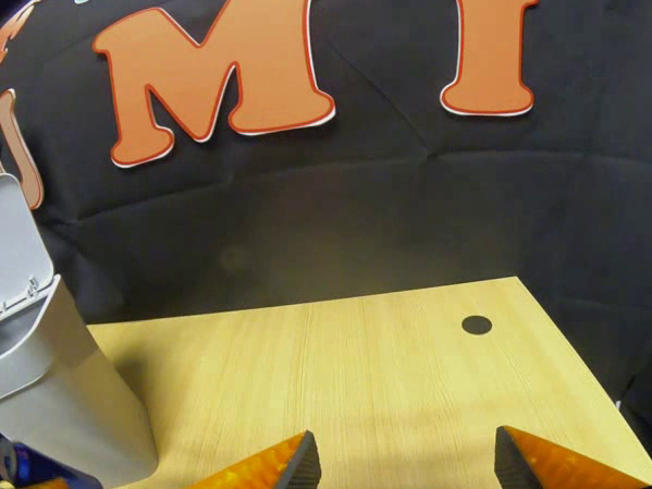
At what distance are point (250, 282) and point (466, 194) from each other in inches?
17.48

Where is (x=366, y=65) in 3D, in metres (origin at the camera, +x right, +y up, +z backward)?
(0.043, 0.294, -0.442)

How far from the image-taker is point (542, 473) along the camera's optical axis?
0.08 meters

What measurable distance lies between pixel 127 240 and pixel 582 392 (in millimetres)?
832

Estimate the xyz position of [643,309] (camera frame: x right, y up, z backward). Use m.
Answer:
(0.815, -0.167, -0.611)

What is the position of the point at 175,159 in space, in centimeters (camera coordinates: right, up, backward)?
(-24.5, 15.8, -51.3)

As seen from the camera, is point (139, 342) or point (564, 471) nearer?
point (564, 471)

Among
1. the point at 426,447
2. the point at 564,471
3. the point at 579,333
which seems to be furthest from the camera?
the point at 579,333

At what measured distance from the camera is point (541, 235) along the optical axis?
0.61m

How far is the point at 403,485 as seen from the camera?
31.0 centimetres

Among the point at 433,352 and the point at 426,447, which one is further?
the point at 433,352

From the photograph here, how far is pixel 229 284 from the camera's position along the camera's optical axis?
67.7 cm

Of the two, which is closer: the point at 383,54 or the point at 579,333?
the point at 383,54

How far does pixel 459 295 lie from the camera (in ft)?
2.15

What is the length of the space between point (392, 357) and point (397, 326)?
0.284ft

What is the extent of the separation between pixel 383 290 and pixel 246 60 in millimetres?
542

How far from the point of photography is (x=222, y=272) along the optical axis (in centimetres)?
65.7

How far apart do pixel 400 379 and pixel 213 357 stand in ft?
1.13

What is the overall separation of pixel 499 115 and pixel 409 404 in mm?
523

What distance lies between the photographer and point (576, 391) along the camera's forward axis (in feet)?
1.21

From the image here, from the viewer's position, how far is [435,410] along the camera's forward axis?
0.41m

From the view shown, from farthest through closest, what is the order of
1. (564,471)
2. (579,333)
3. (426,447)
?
1. (579,333)
2. (426,447)
3. (564,471)

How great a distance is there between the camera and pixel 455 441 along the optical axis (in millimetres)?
353
